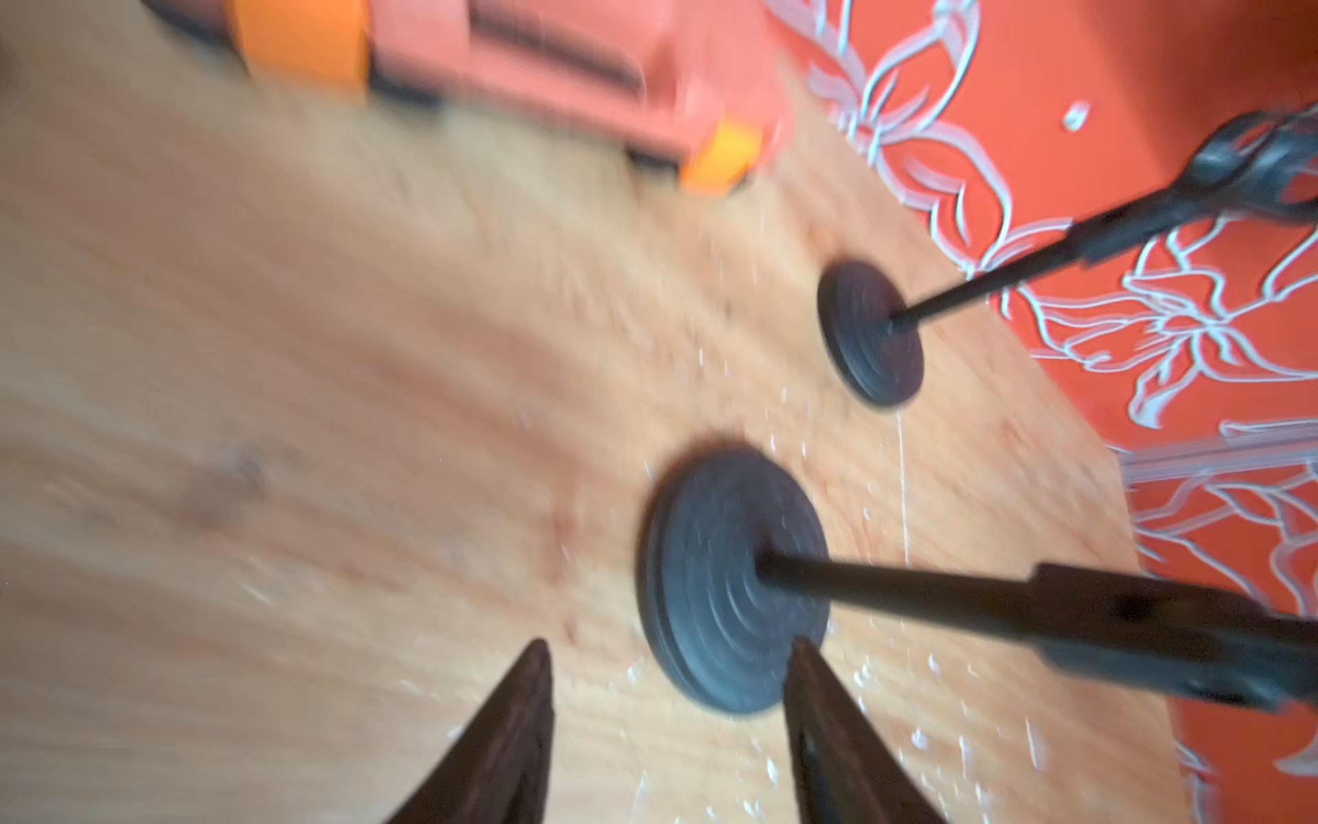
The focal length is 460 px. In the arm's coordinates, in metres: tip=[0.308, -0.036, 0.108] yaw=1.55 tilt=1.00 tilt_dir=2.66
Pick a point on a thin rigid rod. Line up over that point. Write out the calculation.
Thin rigid rod: pixel (892, 579)
Going straight down, the gripper lands at: (517, 634)
Gap right in the picture ≈ 0.106 m
Gap up in the picture ≈ 0.016 m
Picture right, in the arm's axes = (cos(yaw), sin(yaw)) = (cos(1.55), sin(1.55)) = (0.021, 1.000)
Picture up, in the arm's axes = (-sin(yaw), cos(yaw)) = (-1.000, 0.021)
Move = gap right × picture right + gap up × picture up = 0.106 × (0.021, 1.000) + 0.016 × (-1.000, 0.021) = (-0.014, 0.106) m
Goal = tip + move = (0.308, -0.036) + (-0.014, 0.106) = (0.294, 0.070) m
Distance to move = √((-0.014)² + 0.106²) = 0.107 m
Lined up before the move (within 0.02 m)? 0.107 ≥ 0.02, so no
